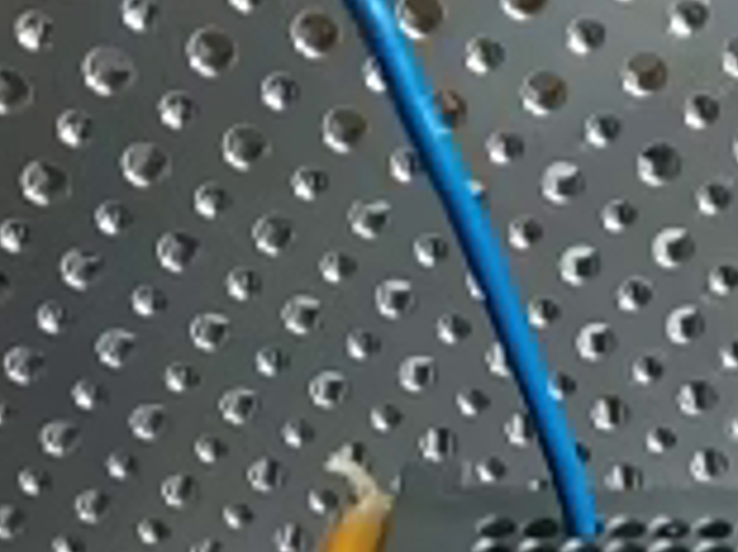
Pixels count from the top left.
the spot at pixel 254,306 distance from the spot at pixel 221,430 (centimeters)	3
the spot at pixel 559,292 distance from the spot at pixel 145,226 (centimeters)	9
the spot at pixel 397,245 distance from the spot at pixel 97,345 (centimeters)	7
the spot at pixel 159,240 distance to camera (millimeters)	305
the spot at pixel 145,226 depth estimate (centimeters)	30
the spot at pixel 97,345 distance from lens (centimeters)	32
